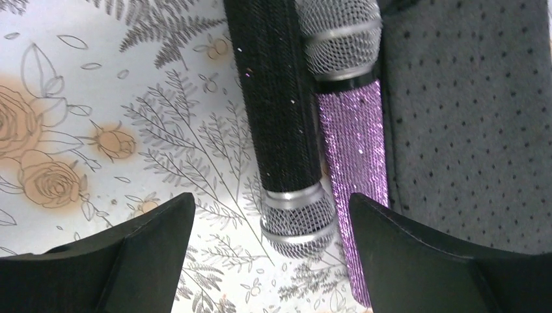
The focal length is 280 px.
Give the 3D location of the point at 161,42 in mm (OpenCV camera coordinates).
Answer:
(-66, -66, 157)

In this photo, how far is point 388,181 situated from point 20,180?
0.235 m

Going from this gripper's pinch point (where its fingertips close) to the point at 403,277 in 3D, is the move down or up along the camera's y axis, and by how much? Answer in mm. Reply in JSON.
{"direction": "down", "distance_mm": 19}

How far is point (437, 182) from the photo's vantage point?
0.242 metres

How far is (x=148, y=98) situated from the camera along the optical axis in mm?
162

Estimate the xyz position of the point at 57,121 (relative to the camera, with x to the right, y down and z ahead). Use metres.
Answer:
(-0.118, -0.020, 0.148)

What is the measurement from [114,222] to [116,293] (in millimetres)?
111

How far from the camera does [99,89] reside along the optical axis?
0.498 feet

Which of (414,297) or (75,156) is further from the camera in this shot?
(75,156)

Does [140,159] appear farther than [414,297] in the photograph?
Yes

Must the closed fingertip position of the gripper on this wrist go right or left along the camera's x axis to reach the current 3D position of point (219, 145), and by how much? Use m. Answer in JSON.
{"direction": "left", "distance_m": 0.036}

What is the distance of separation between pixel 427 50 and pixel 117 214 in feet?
0.756

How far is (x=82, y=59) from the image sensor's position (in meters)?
0.146

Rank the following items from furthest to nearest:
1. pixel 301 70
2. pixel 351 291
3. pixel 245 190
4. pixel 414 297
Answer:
pixel 351 291, pixel 245 190, pixel 301 70, pixel 414 297

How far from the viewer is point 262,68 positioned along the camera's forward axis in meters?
0.145

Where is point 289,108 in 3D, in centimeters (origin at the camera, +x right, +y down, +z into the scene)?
(0.7, -2.8, 15.3)

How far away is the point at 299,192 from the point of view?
164 millimetres

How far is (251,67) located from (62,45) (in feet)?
0.319

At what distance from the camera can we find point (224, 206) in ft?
0.639

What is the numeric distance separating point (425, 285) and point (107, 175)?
167 millimetres

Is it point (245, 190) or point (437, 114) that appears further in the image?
point (437, 114)

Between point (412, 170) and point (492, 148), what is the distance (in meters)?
0.111

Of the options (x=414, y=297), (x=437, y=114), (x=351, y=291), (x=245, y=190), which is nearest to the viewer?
(x=414, y=297)

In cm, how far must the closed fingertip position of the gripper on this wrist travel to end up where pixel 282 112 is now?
4.5

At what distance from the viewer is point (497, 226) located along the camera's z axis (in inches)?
11.83

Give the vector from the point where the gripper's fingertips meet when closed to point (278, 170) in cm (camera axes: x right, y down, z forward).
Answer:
(0.3, -1.2, 1.4)

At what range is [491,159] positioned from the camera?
271mm
